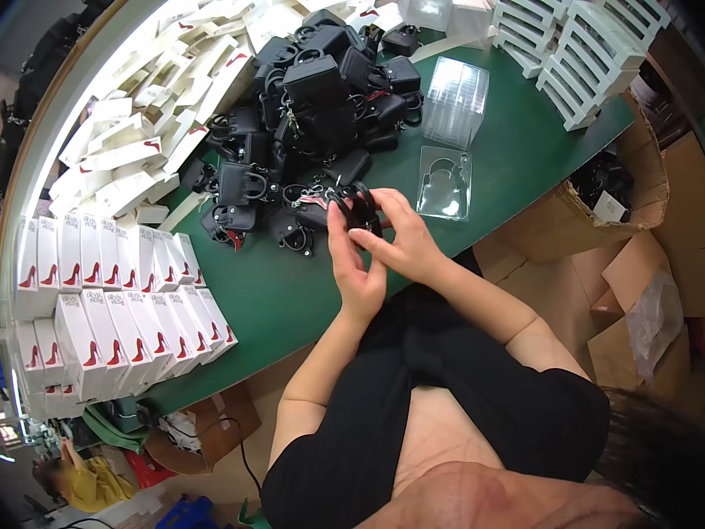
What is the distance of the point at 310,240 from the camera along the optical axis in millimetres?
486

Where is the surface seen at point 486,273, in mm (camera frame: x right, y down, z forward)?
(594, 37, 1101)

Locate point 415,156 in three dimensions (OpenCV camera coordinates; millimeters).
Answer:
(122, -210, 488)

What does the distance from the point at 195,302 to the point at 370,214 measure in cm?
38.3

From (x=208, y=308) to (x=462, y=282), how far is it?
1.546 ft

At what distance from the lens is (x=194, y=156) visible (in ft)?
1.775

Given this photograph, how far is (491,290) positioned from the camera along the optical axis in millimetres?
328

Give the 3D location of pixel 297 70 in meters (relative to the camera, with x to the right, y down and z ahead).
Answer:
(-0.074, -0.267, 0.299)

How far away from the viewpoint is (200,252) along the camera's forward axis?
21.54 inches

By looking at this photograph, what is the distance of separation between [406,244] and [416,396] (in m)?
0.169

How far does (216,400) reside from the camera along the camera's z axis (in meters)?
1.010

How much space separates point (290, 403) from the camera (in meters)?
0.354

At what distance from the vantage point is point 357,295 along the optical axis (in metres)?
0.321

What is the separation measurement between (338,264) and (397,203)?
10.1 centimetres

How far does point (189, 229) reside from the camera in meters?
0.554

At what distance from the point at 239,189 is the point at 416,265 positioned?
310mm

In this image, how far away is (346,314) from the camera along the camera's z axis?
34.1cm
